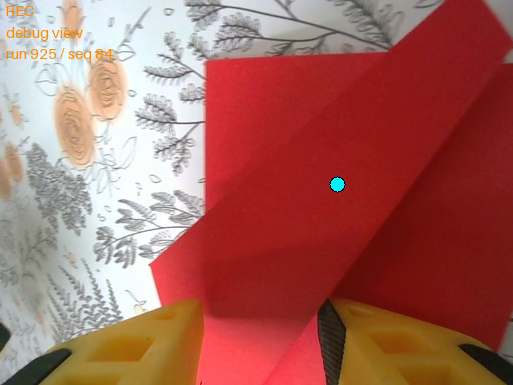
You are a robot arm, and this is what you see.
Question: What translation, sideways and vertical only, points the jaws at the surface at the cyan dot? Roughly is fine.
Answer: right 2 cm, up 4 cm

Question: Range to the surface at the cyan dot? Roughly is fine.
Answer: 8 cm

